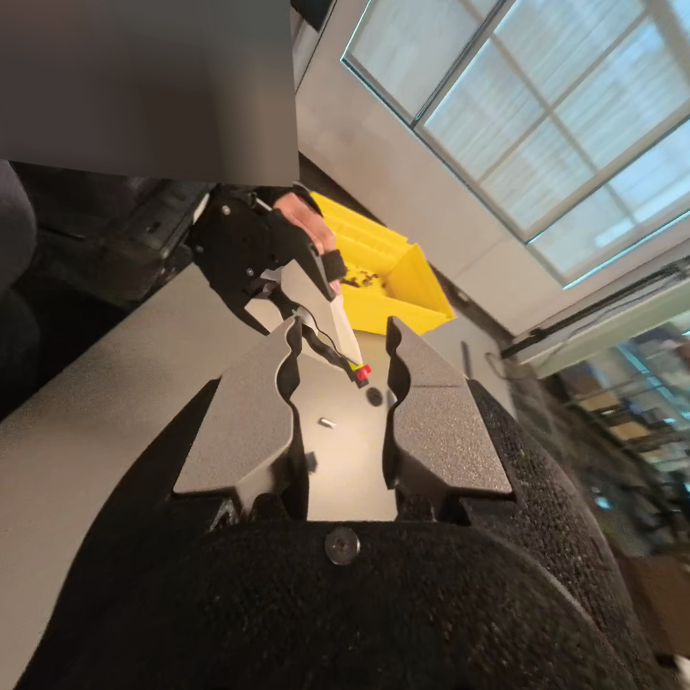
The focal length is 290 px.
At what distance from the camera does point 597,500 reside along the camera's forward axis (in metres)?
2.53

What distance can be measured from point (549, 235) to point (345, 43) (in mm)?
2369

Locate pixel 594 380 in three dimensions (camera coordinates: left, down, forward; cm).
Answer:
(-269.9, 37.8, 312.6)

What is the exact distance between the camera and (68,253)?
0.973 feet

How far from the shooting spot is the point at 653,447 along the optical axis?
3.51m

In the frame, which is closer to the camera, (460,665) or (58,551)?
(460,665)

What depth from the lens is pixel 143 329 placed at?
1.014ft

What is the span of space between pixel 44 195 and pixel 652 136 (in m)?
3.57

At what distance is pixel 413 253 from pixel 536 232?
9.378 feet

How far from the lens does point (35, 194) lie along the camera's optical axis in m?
0.25

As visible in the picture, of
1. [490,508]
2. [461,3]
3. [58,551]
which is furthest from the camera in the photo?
[461,3]

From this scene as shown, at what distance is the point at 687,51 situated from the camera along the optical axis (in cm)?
190.8

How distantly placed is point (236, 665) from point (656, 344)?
13.417 ft

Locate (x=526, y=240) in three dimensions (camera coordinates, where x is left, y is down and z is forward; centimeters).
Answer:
(-178.0, -102.1, 284.2)

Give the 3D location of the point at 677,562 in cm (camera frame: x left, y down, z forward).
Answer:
(-212.5, 139.0, 184.9)

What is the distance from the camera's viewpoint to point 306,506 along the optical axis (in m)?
0.31

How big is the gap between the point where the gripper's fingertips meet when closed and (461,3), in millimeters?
2965

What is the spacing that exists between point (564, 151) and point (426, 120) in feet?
3.76

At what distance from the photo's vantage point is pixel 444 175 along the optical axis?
2.54 metres

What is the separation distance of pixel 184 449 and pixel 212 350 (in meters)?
0.30

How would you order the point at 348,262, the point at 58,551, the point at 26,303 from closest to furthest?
the point at 58,551
the point at 26,303
the point at 348,262

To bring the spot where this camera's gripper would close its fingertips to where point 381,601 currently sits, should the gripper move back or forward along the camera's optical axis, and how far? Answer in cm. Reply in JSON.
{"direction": "back", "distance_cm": 10.9}

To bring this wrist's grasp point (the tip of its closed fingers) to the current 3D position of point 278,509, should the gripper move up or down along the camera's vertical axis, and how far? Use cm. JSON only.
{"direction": "down", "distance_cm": 4.7}

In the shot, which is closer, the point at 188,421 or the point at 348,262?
the point at 188,421

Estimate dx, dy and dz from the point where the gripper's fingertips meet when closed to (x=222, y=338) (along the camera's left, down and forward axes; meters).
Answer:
(0.152, 0.006, 0.206)

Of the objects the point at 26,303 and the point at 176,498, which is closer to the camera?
the point at 176,498

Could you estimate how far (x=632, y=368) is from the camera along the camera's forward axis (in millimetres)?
3301
